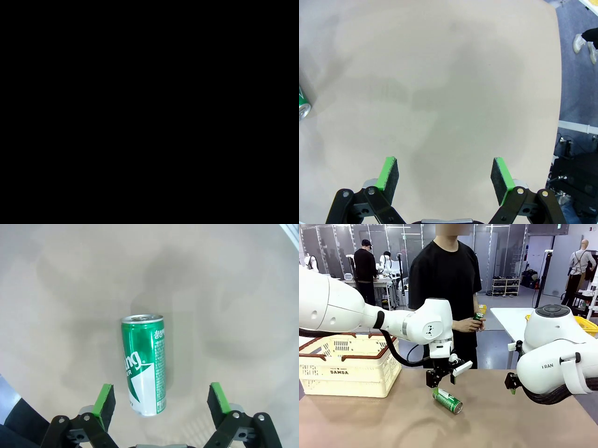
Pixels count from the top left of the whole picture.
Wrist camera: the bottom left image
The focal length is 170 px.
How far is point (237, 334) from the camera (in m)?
0.223
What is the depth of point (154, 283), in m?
0.212
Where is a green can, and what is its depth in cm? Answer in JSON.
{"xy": [143, 367], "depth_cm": 19.3}
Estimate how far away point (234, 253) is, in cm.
19.3
